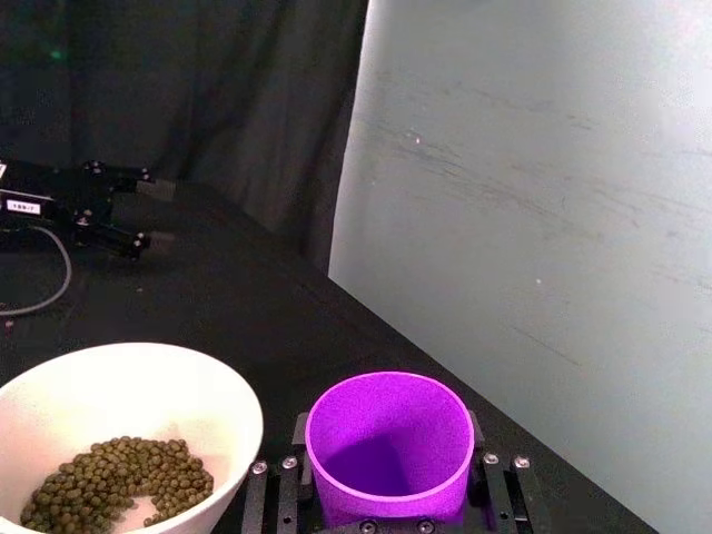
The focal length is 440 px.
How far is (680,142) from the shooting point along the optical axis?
0.54 metres

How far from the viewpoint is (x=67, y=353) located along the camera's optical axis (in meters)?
0.37

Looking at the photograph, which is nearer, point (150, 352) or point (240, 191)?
point (150, 352)

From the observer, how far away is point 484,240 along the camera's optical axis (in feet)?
2.46

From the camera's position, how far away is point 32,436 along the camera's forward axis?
0.767 ft

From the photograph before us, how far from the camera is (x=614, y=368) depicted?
0.62 m

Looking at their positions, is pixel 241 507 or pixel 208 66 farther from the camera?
pixel 208 66

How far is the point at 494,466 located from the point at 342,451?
54 millimetres

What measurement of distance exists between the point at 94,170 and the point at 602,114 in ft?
2.05

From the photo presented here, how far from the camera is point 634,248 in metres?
0.58

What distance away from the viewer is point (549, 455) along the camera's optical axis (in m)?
0.39

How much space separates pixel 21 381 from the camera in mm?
227

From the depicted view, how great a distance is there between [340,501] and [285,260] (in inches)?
20.38

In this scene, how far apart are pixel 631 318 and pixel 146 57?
34.02 inches

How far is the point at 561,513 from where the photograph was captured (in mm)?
331

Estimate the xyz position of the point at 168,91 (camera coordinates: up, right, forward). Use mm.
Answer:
(319, -337, 786)

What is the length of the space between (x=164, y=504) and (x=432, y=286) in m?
0.66

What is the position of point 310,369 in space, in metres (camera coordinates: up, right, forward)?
(-0.098, -0.042, 0.420)

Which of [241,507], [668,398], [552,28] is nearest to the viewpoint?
[241,507]

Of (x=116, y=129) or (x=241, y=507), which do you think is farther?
(x=116, y=129)

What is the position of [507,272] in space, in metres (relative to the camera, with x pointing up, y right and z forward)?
(-0.007, 0.253, 0.724)

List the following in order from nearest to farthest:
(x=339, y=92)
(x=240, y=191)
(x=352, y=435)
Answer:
(x=352, y=435) < (x=339, y=92) < (x=240, y=191)

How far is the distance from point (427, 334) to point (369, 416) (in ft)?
2.37
